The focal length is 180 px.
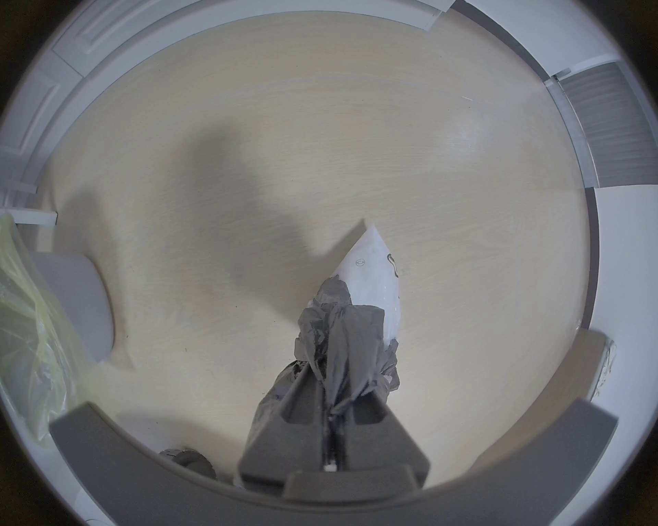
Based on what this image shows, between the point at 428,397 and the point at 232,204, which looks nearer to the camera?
the point at 232,204

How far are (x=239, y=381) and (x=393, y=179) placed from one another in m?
0.325

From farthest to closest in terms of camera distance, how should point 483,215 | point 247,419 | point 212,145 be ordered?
1. point 483,215
2. point 247,419
3. point 212,145

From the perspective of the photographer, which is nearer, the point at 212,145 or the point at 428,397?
the point at 212,145

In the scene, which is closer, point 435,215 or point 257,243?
point 257,243

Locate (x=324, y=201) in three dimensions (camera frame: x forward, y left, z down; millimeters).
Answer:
(191, 5, -69)

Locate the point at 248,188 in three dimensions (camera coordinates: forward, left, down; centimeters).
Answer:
(17.7, 8.9, -8.3)

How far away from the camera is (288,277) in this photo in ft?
0.628

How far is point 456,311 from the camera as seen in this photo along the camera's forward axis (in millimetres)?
235

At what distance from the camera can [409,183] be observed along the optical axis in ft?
0.674

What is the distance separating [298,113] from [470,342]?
443 mm

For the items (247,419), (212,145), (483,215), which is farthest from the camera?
(483,215)

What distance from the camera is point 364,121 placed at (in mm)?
190

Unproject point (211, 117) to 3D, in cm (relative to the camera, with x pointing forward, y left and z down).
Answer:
(15.9, 14.9, -18.5)

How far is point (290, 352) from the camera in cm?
19.8

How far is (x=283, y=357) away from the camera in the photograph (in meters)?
0.197

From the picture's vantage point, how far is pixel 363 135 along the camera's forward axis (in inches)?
7.54

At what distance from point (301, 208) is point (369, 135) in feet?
0.430

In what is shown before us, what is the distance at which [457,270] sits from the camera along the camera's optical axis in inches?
9.00

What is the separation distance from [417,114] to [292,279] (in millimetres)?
297

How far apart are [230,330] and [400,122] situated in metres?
0.351

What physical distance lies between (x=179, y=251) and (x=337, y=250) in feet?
0.611

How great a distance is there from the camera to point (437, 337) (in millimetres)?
233
